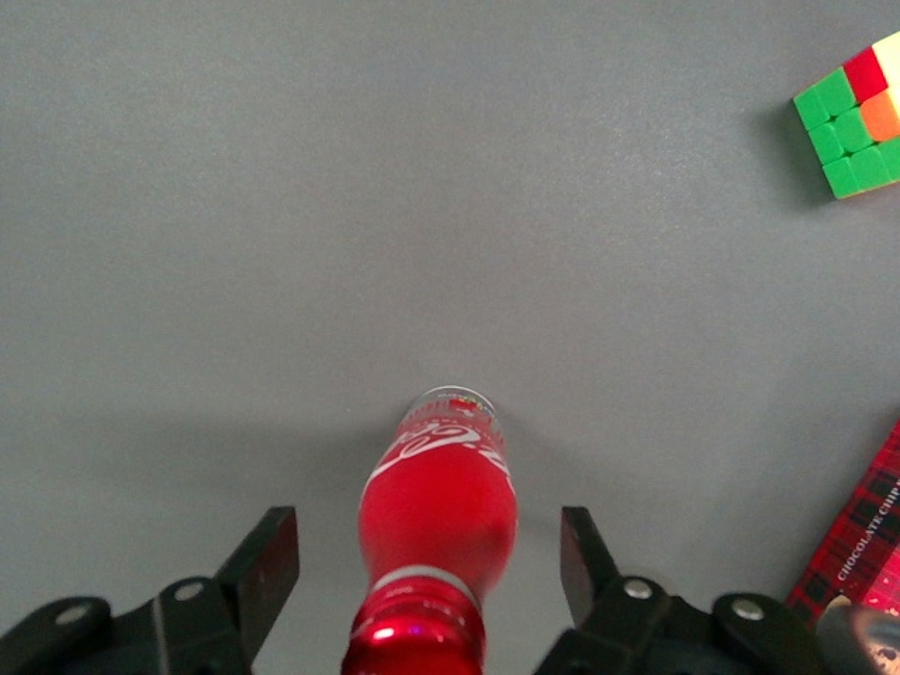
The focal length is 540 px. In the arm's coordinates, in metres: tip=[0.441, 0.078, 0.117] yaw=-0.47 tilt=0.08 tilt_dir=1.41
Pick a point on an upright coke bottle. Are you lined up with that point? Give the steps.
Upright coke bottle: at (439, 522)
Spot straight below the gripper: (422, 523)
Offset right in the picture ≈ 0.005 m
Offset up in the picture ≈ 0.004 m
Picture right, in the arm's axes = (cos(yaw), sin(yaw)) = (cos(-0.47), sin(-0.47)) = (0.892, -0.453)
Picture up, in the arm's axes = (-sin(yaw), cos(yaw)) = (0.453, 0.892)
Move = offset right × picture right + offset up × picture up = 0.005 × (0.892, -0.453) + 0.004 × (0.453, 0.892) = (0.006, 0.001) m
Goal = tip + move = (0.441, 0.078) + (0.006, 0.001) = (0.447, 0.079) m
Length of the move = √(0.006² + 0.001²) = 0.006 m
Lined up (within 0.02 m)? 0.006 < 0.02, so yes
